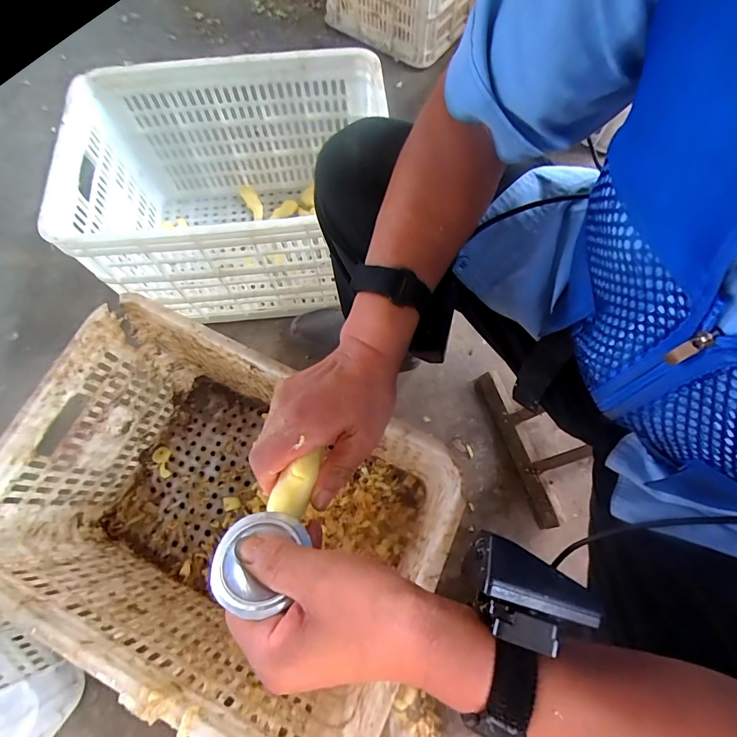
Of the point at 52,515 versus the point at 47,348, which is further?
the point at 47,348

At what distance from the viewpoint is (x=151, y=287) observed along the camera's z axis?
0.696 metres

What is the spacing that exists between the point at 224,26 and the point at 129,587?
126.6 centimetres

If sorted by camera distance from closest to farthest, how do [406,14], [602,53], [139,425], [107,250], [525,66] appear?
[602,53] → [525,66] → [107,250] → [139,425] → [406,14]

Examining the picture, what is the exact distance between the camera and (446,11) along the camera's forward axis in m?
1.052

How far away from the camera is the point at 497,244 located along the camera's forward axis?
1.282ft

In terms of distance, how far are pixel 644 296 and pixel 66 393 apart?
61.8 centimetres

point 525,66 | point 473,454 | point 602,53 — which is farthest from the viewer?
point 473,454

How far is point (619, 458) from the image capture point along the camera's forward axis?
1.131ft

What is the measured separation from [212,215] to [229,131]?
18.8cm

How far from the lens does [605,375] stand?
0.286 m

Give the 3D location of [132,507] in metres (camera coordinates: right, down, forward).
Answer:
(-0.411, 0.242, 0.711)

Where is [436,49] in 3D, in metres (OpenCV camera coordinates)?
(0.182, -0.859, 1.099)

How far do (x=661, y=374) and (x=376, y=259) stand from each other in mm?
211

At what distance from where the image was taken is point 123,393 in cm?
61.6

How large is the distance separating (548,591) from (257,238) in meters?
0.544

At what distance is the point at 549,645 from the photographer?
20.6 cm

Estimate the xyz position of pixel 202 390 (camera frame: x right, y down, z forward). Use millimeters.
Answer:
(-317, 43, 779)

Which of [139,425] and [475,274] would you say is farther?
[139,425]

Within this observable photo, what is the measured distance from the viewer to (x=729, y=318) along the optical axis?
19.2 cm

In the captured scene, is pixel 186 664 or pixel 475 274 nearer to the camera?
pixel 475 274

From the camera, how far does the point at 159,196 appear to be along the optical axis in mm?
894

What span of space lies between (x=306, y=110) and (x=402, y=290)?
2.201 feet
